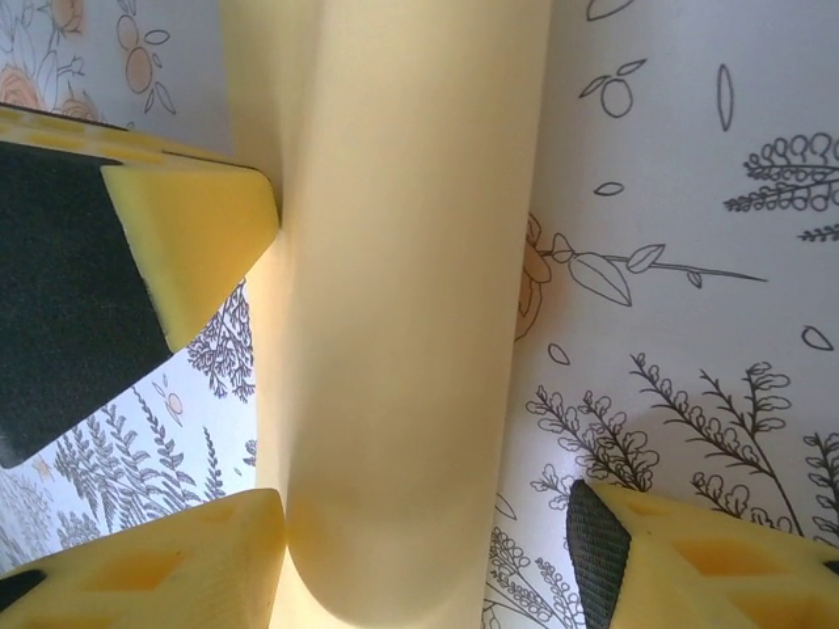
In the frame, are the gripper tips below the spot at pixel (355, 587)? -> no
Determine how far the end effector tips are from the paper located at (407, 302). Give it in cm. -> 3.8
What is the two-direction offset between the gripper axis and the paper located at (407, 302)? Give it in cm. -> 0.4 to the left; 3.6 up
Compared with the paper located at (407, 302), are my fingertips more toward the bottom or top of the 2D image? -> bottom
